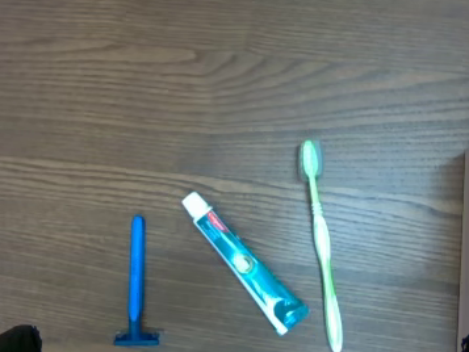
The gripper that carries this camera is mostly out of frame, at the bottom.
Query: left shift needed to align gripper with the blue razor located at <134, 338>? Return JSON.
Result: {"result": true}
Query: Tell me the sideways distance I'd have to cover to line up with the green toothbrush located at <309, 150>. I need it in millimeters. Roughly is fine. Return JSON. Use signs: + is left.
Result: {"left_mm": -49}
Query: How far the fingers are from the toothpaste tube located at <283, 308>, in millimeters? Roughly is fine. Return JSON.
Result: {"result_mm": 282}
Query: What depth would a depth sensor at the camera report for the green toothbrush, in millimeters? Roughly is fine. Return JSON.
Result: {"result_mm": 376}
